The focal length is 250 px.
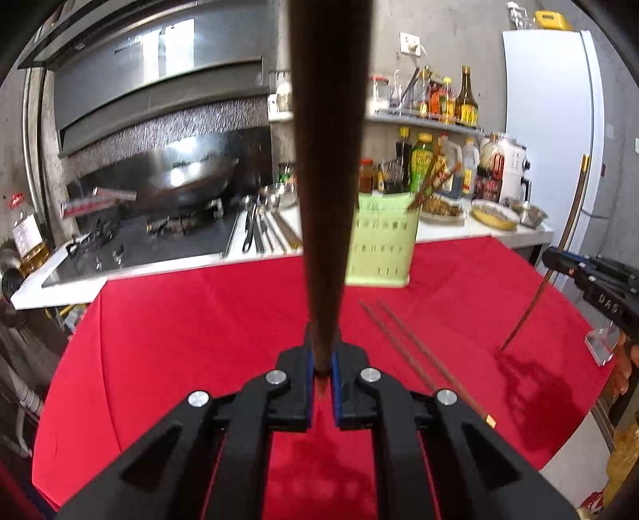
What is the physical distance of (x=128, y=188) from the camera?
27.39 inches

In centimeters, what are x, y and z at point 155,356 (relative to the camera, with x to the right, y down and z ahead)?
(-22.9, 12.1, 27.5)

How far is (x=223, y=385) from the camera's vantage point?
0.821ft

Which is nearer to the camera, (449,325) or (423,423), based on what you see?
(423,423)

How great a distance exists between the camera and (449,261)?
46.2 cm

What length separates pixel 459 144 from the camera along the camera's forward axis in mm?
791

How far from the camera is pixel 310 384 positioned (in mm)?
78

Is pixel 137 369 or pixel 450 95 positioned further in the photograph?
pixel 450 95

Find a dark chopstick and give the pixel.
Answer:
(326, 199)

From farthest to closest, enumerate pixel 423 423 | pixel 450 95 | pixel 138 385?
pixel 450 95 > pixel 138 385 > pixel 423 423

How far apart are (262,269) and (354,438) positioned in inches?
13.03

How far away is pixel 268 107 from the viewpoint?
2.208 feet

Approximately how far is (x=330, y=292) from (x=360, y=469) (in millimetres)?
221

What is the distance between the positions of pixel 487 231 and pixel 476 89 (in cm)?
71.7

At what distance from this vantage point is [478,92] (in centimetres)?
70.0

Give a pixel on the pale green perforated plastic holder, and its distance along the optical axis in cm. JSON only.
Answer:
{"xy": [383, 239], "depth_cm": 36.2}

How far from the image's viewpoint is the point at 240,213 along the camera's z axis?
705 millimetres

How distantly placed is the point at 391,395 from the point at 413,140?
37.64 inches

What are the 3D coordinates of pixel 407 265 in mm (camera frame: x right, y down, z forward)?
(145, -7, 387)
